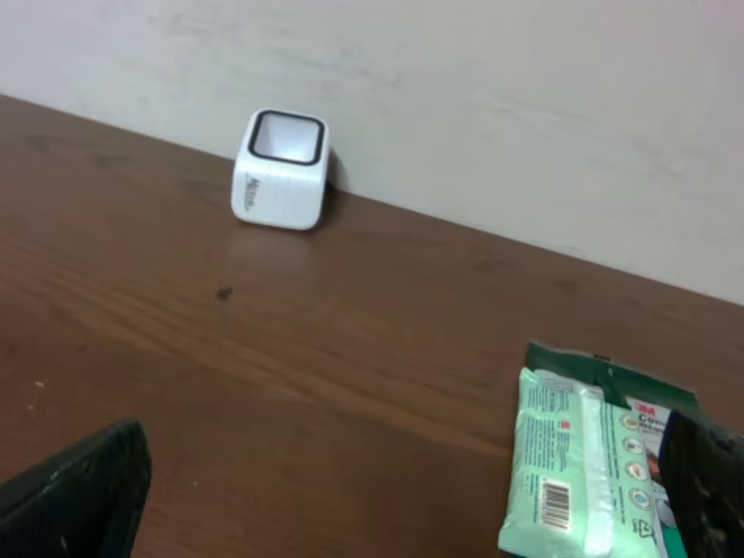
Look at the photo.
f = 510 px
Query: Identify whether the scanner is left or right of the gripper in the image.
Result: Left
Query: Identify whether the wipes pack is left or right of the gripper in the image.
Result: Right
Query: Identify whether the barcode is left or right of the gripper in the image.
Result: Right
